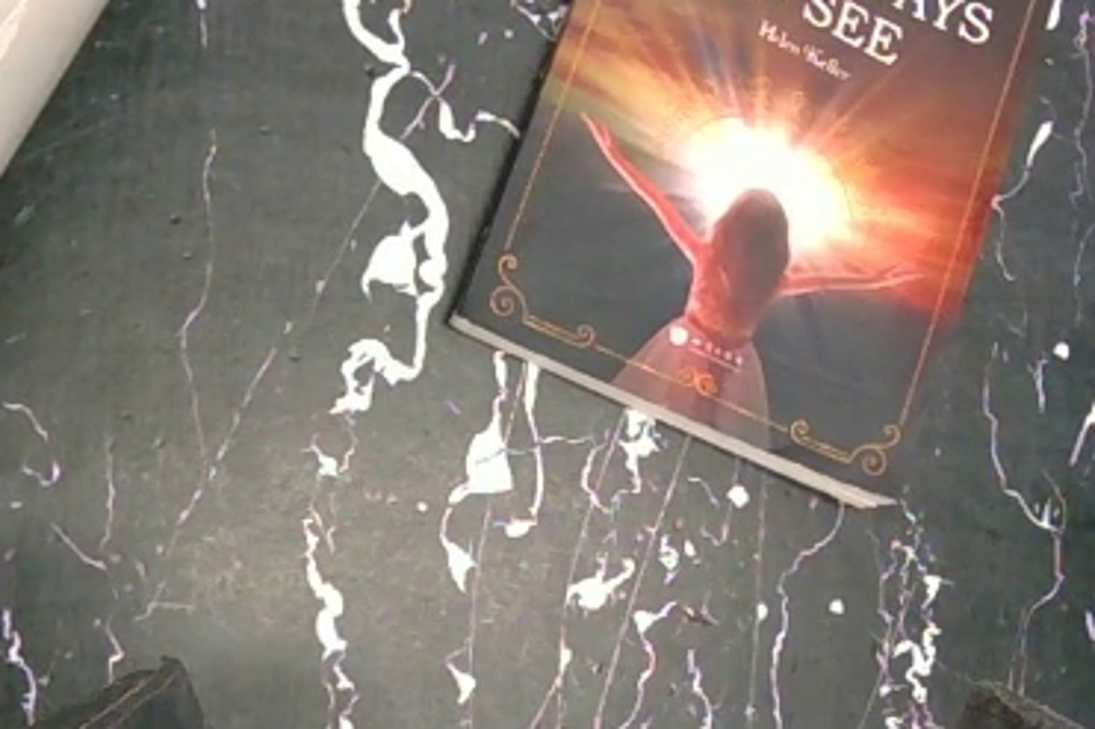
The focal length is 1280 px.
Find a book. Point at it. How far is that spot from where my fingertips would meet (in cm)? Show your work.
Where the fingertips would meet: pixel (565, 699), depth ≈ 14.9 cm
Book: pixel (768, 137), depth ≈ 38.7 cm
Ahead = object depth - fingertip depth = 38.7 - 14.9 = 23.8 cm
Right of the fingertips ≈ 5.8 cm
Down from the fingertips ≈ -14.2 cm
Total distance = √(ahead² + right² + down²) = √(23.8² + 5.8² + (-14.2)²) = 28.3 cm
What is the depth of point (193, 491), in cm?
33.6
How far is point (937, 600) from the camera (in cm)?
41.9
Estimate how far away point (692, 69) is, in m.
0.38
